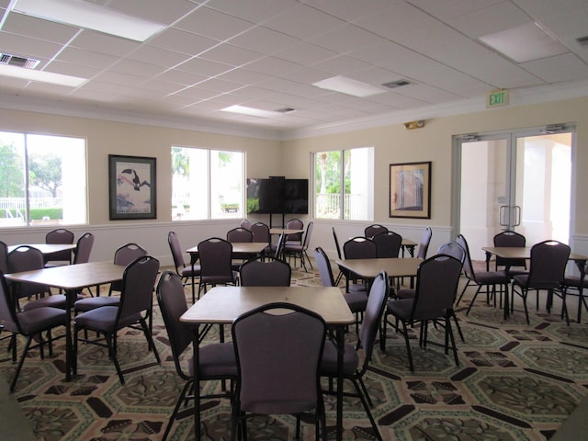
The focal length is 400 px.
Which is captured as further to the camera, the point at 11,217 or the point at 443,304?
the point at 11,217

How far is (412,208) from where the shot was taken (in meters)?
7.89

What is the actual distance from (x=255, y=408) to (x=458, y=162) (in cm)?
656

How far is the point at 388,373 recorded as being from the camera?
3.43m

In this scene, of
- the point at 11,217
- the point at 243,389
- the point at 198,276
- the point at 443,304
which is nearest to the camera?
the point at 243,389

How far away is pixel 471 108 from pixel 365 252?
3753 mm

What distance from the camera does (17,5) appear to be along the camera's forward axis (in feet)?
11.9

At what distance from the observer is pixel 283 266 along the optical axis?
11.1ft

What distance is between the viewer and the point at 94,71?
5.44 m

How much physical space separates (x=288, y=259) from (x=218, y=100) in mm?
3879

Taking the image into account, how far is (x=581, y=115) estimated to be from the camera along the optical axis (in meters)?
5.89

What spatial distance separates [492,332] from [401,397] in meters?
2.00

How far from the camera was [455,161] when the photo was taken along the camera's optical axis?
7363mm

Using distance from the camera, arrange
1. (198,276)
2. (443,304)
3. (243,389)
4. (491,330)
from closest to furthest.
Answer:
(243,389)
(443,304)
(491,330)
(198,276)

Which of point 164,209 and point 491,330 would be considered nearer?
point 491,330

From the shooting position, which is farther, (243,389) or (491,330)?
(491,330)

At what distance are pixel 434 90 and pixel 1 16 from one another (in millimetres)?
5561

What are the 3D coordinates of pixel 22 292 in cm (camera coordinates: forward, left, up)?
(426, 287, -76)

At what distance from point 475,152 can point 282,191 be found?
15.0 ft

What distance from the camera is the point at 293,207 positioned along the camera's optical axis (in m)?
10.0

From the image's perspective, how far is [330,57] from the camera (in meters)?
4.83

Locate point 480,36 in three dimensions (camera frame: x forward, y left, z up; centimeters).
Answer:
(421, -195, 193)

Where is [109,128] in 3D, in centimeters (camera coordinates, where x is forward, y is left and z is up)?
(782, 358, 179)
